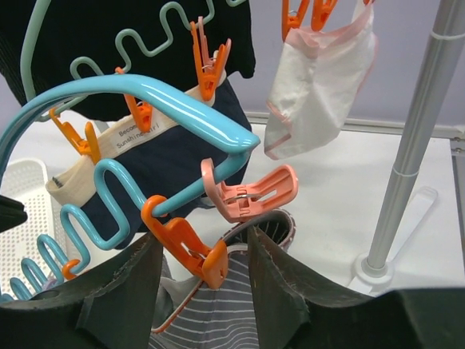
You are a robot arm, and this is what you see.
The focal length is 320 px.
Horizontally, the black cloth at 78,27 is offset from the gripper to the left.
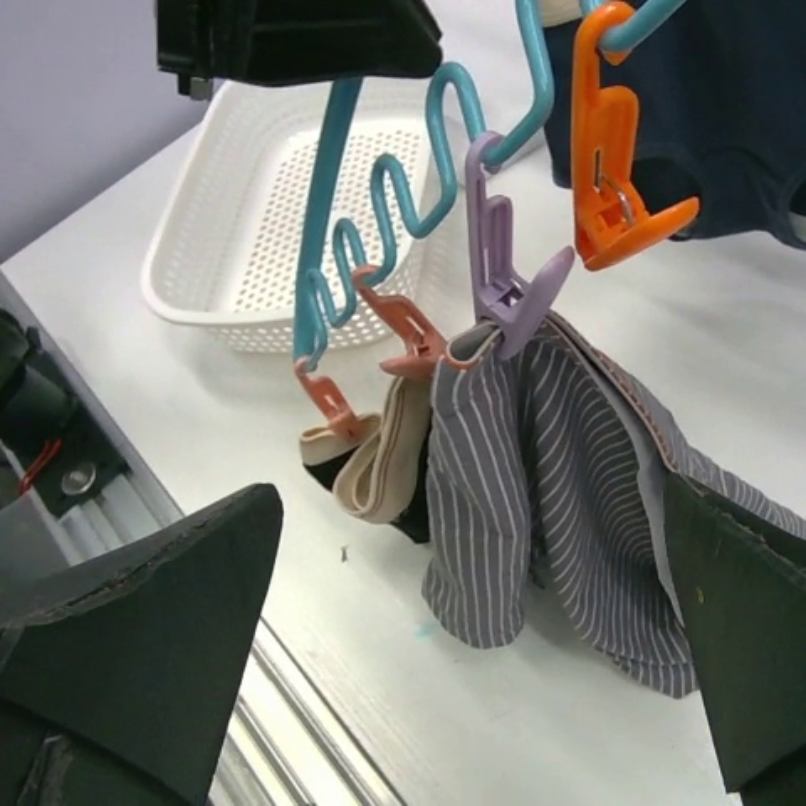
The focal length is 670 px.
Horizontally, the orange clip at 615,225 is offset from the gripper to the right.
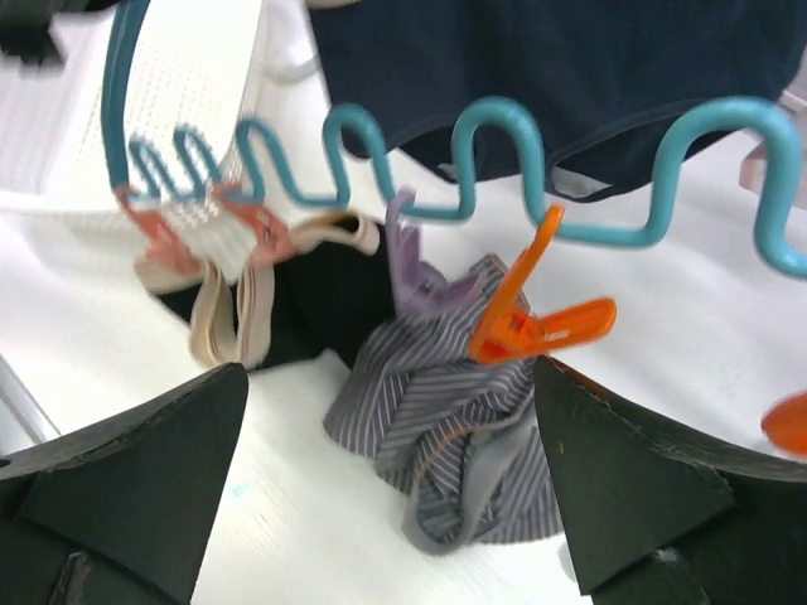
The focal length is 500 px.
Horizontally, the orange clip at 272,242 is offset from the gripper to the left.
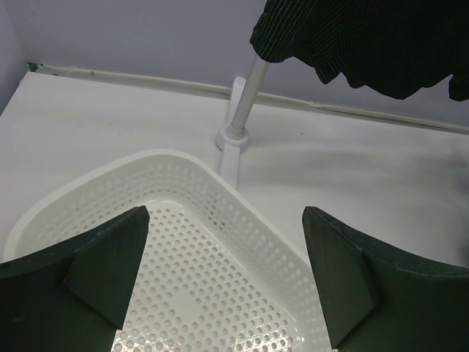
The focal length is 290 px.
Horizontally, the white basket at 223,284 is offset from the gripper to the left.
